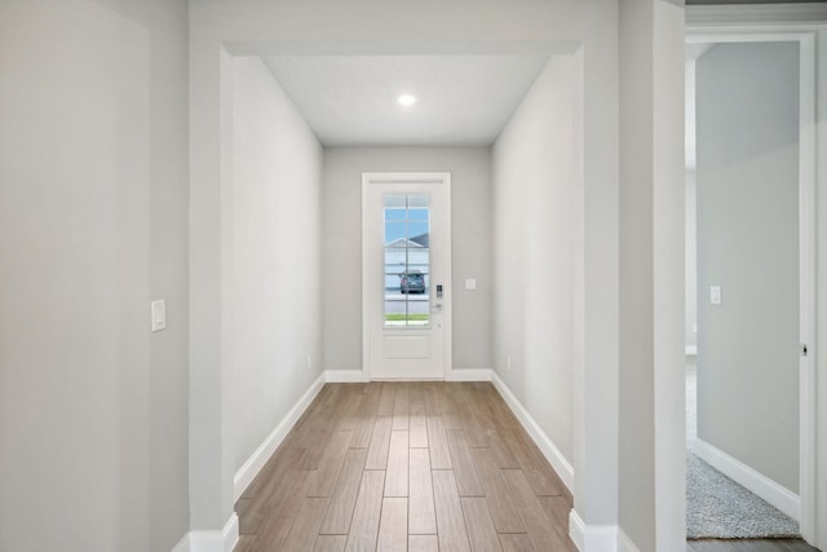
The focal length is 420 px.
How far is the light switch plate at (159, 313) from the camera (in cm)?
166.5
